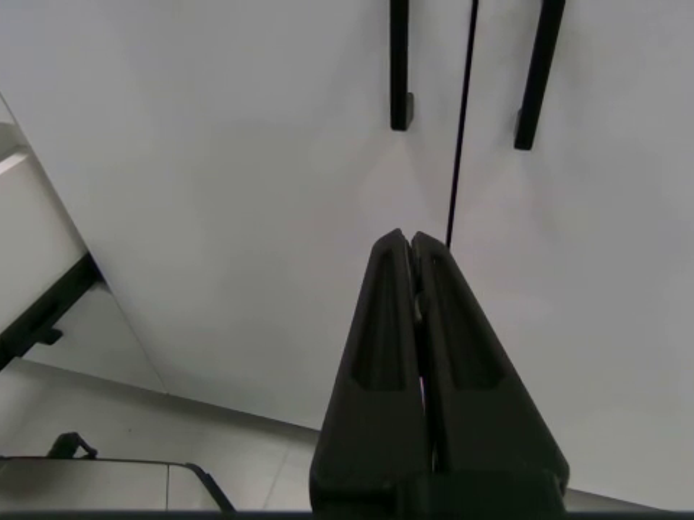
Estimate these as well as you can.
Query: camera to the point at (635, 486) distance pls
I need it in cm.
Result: 52.2 cm
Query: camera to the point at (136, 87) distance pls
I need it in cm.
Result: 36.8 cm
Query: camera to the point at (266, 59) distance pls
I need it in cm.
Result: 31.8 cm
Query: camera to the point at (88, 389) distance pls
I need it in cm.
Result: 86.0 cm
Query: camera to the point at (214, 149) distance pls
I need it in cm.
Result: 38.4 cm
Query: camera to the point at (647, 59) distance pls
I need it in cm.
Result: 24.6 cm
